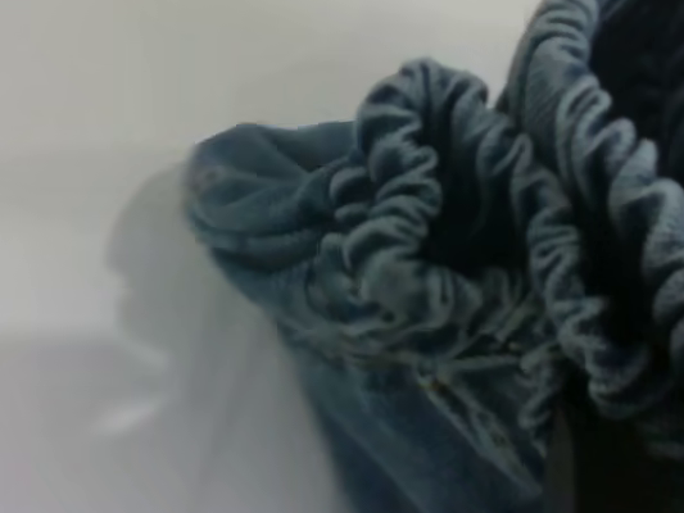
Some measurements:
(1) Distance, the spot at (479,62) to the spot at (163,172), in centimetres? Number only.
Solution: 14.0
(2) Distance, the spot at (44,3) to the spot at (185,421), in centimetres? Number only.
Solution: 14.6
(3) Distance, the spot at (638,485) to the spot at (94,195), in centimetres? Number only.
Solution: 20.6
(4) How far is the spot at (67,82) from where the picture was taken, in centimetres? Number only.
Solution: 26.9
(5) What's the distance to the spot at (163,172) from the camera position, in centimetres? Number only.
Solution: 26.7
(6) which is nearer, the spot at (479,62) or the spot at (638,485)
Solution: spot at (638,485)
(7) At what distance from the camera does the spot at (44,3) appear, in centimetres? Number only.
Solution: 26.8
